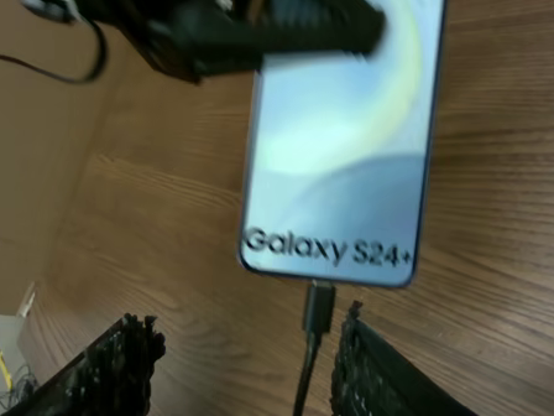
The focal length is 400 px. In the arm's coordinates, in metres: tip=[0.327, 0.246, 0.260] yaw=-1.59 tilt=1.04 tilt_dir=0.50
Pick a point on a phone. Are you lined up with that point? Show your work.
Phone: pixel (335, 180)
Spot straight below the gripper: (493, 360)
Error right in the picture ≈ -0.005 m
Error up in the picture ≈ 0.066 m
Picture right, in the arm's axes = (cos(yaw), sin(yaw)) = (cos(-1.59), sin(-1.59)) = (-0.019, -1.000)
Picture up, in the arm's axes = (-sin(yaw), cos(yaw)) = (1.000, -0.019)
Move = error right * picture right + error up * picture up = -0.005 * (-0.019, -1.000) + 0.066 * (1.000, -0.019) = (0.066, 0.004) m
Goal = tip + move = (0.327, 0.246) + (0.066, 0.004) = (0.393, 0.250) m
Length of the move = sqrt(0.066^2 + 0.004^2) = 0.066 m
Lined up (within 0.02 m)? 0.066 >= 0.02, so no
